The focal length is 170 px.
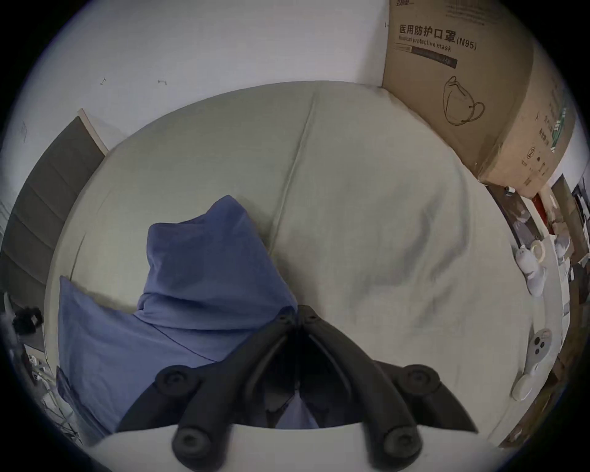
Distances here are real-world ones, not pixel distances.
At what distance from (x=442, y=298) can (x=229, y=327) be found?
0.202 metres

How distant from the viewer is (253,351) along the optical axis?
6.0cm

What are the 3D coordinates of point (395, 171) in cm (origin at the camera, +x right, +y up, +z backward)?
(14.3, 9.1, -21.0)

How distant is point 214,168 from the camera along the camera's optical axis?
235mm

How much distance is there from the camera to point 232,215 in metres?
0.165

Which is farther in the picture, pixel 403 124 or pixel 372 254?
pixel 403 124

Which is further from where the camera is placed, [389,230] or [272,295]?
[389,230]

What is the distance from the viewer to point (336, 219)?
0.578 ft

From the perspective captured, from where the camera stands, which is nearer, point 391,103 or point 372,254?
point 372,254

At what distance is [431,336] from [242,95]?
70.8 centimetres

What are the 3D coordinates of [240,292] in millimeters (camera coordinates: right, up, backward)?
(-45, -46, -134)

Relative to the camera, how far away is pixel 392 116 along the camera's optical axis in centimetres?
31.2

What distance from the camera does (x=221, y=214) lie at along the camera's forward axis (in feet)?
0.548

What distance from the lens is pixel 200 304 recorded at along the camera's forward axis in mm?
132

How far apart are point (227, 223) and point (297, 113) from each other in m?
0.296

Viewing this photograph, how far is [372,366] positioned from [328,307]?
0.086 m

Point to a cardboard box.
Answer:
[472,96]

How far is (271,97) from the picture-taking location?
1.274 feet
